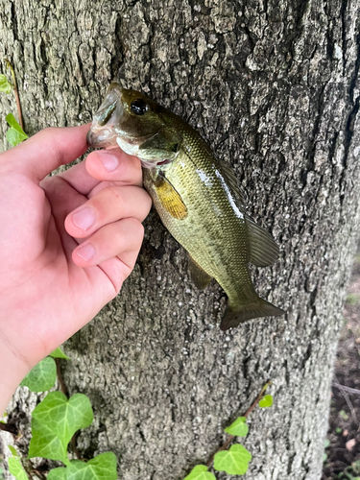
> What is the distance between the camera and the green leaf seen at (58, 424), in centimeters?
Around 27.1 centimeters.
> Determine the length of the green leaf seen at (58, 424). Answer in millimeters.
About 47 millimeters.
